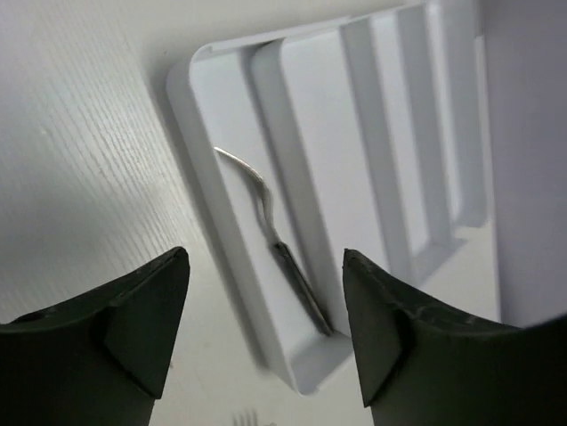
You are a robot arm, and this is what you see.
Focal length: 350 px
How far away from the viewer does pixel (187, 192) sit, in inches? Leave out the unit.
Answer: 9.5
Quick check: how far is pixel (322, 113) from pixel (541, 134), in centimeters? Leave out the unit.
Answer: 33.5
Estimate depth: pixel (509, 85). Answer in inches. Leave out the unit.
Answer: 17.9
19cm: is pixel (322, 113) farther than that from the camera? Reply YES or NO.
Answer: YES
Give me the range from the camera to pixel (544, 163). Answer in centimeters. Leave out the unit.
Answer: 46.4
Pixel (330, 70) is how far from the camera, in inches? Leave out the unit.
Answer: 11.8
